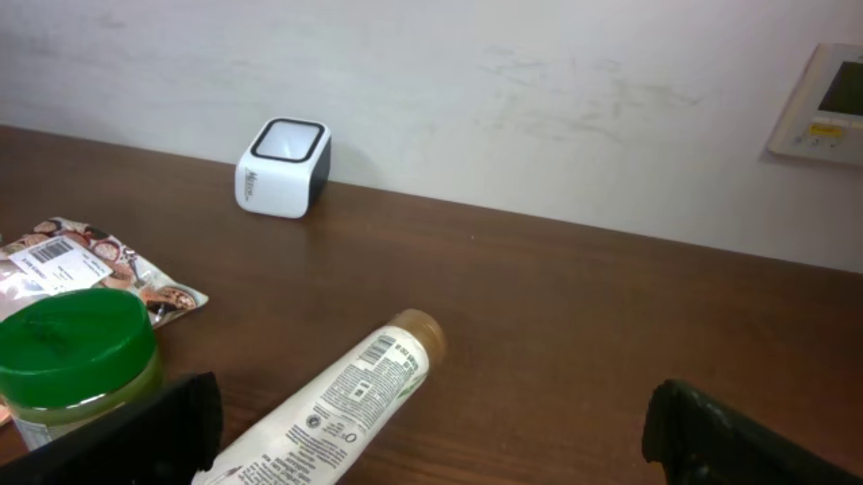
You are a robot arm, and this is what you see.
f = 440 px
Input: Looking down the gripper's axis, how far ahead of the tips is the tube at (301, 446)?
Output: 9.3 cm
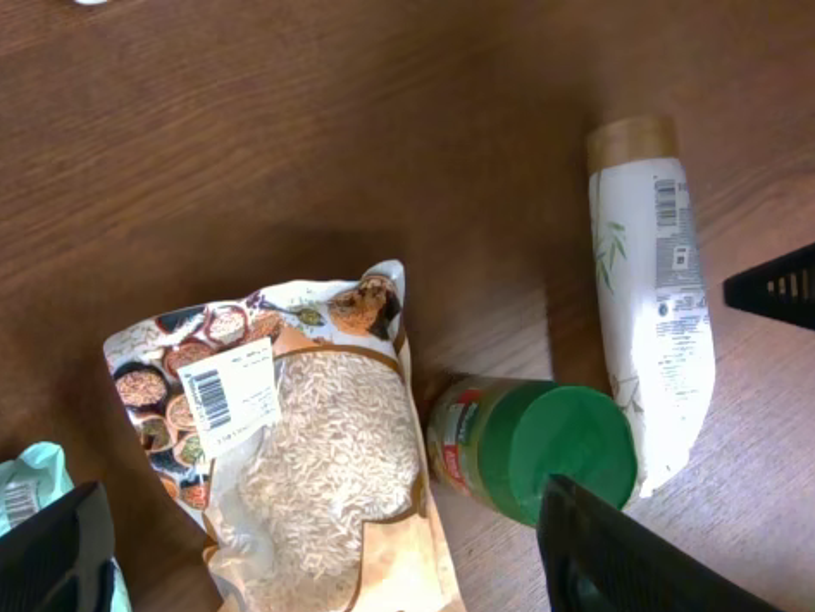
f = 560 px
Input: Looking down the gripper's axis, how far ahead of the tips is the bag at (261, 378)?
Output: 14.7 cm
